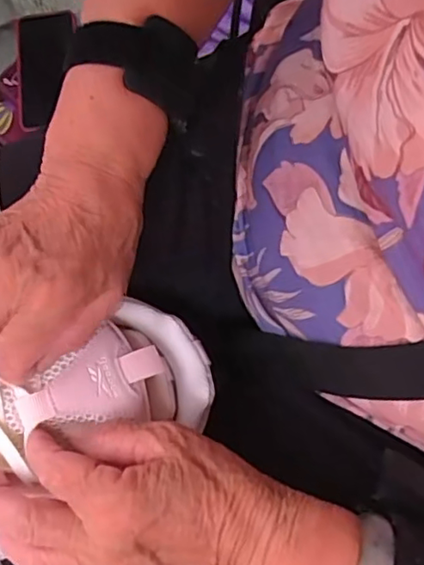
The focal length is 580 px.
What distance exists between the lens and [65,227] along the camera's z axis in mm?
263

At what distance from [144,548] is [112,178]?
167 mm

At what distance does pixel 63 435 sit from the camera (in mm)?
289

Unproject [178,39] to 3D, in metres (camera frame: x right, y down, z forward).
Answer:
(-0.017, -0.113, 0.276)

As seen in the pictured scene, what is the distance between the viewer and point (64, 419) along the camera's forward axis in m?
0.29

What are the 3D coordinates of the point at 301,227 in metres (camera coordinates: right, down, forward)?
(0.044, -0.028, 0.312)

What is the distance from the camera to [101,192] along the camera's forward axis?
0.27m

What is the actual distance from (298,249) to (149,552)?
0.17 metres

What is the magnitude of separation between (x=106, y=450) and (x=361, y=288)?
0.482ft

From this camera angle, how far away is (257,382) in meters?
0.39

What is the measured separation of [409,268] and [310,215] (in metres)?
0.06

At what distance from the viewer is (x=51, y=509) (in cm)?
25.4

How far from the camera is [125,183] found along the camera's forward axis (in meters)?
0.28

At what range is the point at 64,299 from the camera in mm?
252

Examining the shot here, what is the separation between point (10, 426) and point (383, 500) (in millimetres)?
188

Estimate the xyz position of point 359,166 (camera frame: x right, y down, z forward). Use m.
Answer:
(0.064, -0.051, 0.273)

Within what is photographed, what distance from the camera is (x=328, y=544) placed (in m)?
0.25

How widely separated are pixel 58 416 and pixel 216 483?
0.09 meters
